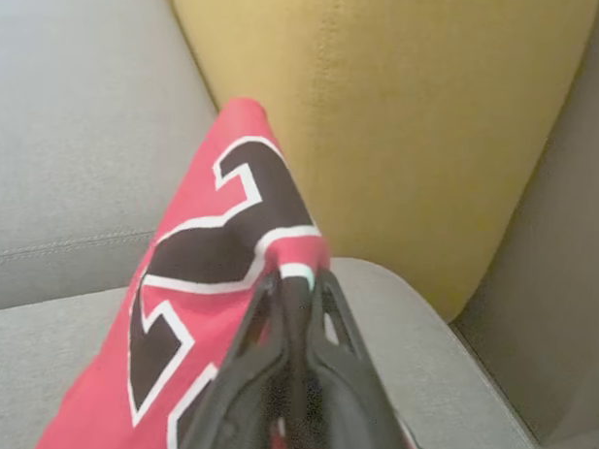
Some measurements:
deeper of the surface at column 544, row 72 and the surface at column 535, row 232 = surface at column 535, row 232
deeper of the surface at column 588, row 139 and the surface at column 52, row 32 = surface at column 52, row 32
deeper of the surface at column 151, row 15 and the surface at column 177, row 171 = surface at column 151, row 15
